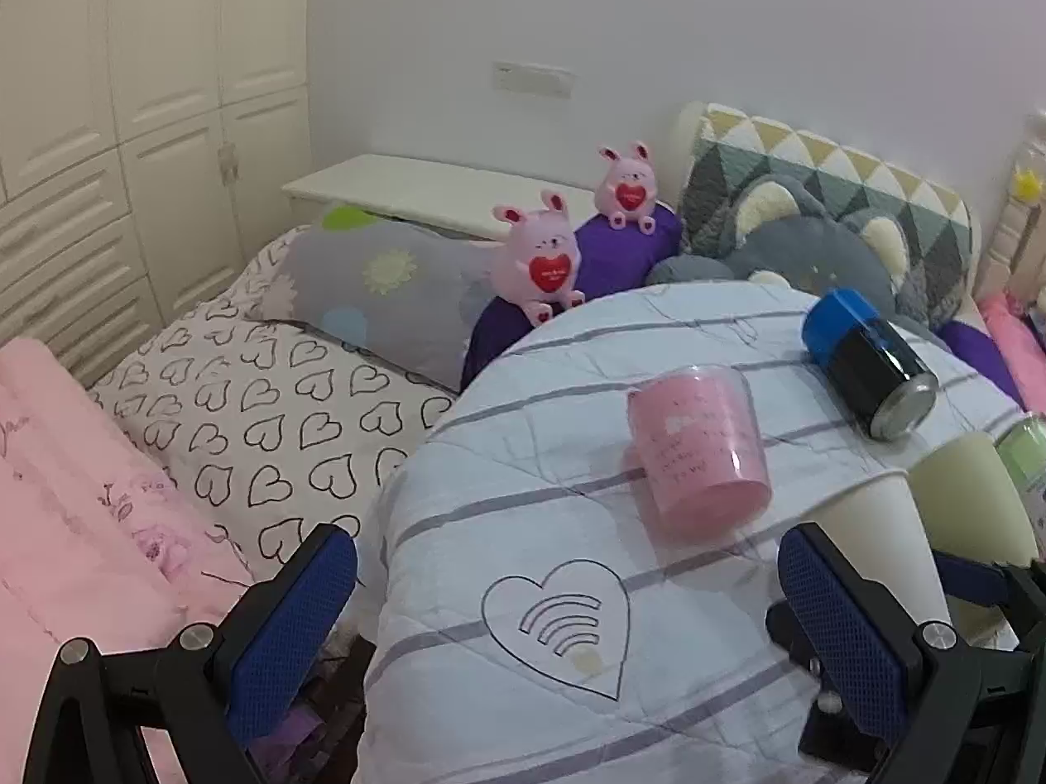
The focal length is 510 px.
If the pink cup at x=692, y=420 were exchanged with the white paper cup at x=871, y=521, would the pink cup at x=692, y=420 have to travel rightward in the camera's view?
yes

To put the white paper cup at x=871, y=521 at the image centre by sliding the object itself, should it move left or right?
left

